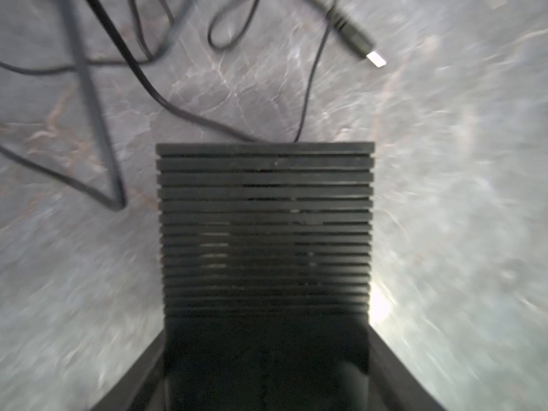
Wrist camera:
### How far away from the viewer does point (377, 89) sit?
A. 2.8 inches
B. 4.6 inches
B.

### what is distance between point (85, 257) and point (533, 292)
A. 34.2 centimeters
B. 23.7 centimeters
B.

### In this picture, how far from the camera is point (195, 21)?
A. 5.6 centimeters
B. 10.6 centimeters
B.

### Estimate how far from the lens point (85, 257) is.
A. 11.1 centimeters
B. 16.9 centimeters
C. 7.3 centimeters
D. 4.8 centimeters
A.

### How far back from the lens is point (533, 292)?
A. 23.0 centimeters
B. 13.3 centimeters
B.

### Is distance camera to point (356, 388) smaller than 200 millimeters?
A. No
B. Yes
B.

